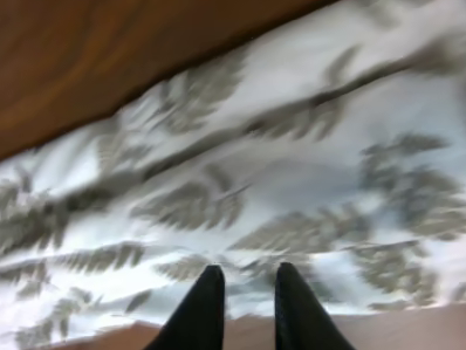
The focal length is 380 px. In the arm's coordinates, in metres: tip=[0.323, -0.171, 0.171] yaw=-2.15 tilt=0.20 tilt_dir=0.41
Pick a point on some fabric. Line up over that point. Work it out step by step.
Fabric: at (324, 155)
Spot straight below the gripper: (293, 125)
Error right in the image ≈ 0.022 m
Error up in the image ≈ -0.018 m
Image right, in the arm's axes = (cos(yaw), sin(yaw)) = (cos(-2.15), sin(-2.15)) = (-0.547, -0.837)
Image up, in the arm's axes = (-sin(yaw), cos(yaw)) = (0.837, -0.547)
Move = error right × image right + error up × image up = 0.022 × (-0.547, -0.837) + (-0.018) × (0.837, -0.547) = (-0.027, -0.009) m
Target = tip + move = (0.323, -0.171) + (-0.027, -0.009) = (0.296, -0.180) m
Distance to move = √((-0.027)² + (-0.009)²) = 0.028 m
Lined up before the move (within 0.02 m)? 0.028 ≥ 0.02, so no
